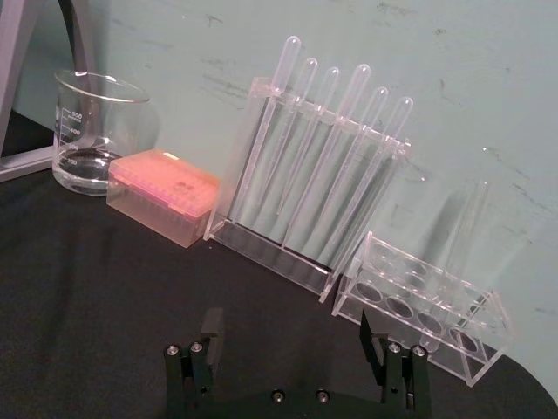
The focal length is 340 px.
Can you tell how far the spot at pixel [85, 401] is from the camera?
Approximately 210 mm.
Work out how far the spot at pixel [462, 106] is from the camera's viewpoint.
Approximately 330 mm.
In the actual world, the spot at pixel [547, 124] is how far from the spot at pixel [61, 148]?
Approximately 484 mm.
